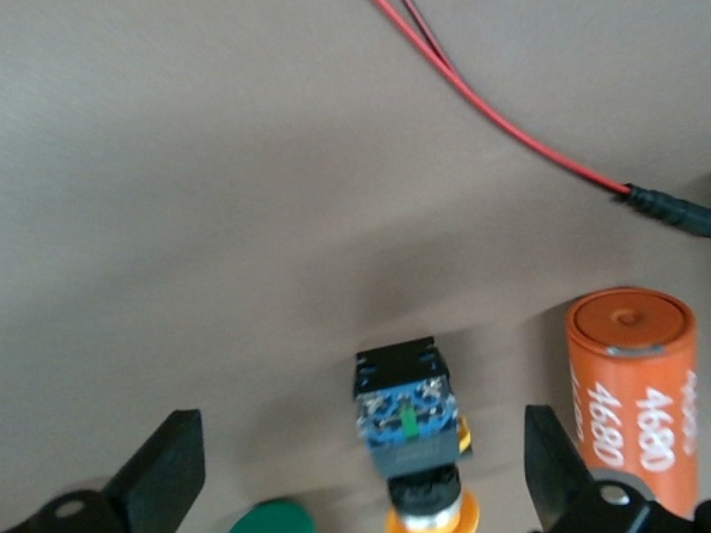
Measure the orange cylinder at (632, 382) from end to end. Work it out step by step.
True size ~ 6.8 cm
Endpoints: (631, 288), (633, 473)
Size in the image = sqrt((633 - 631)**2 + (473 - 288)**2) = 185 px
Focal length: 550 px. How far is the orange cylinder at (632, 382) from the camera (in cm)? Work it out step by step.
Depth = focal length * true size / size in the image = 550 * 6.8 / 185 = 20.2 cm
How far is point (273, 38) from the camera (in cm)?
17.9
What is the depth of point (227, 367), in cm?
21.4
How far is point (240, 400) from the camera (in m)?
0.219
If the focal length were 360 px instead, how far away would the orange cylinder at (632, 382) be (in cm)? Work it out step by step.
Depth = focal length * true size / size in the image = 360 * 6.8 / 185 = 13.2 cm
